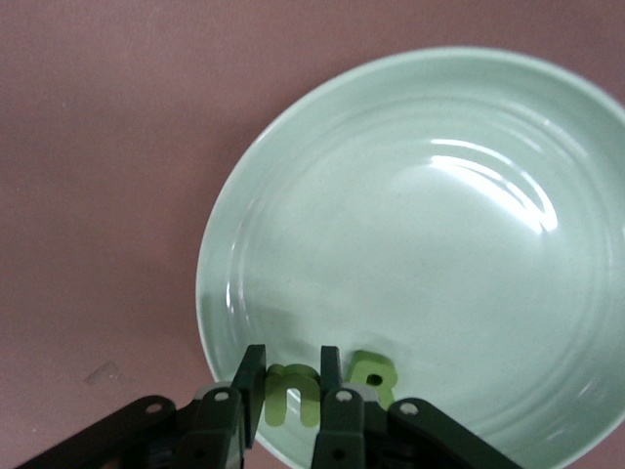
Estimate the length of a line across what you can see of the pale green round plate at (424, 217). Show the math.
Physical size ≈ 15.7 cm
Opposite edges: (394, 394), (491, 50)
Size in the image = sqrt((491 - 394)^2 + (394 - 50)^2) = 357 px
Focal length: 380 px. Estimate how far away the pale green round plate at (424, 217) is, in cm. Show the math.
Distance = focal length * physical size / size in the image = 380 * 15.7 / 357 = 16.7 cm
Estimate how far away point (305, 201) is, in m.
0.166
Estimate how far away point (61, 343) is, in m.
0.191
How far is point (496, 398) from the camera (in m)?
0.188
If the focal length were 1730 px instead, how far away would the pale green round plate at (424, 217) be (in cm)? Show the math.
Distance = focal length * physical size / size in the image = 1730 * 15.7 / 357 = 76.1 cm
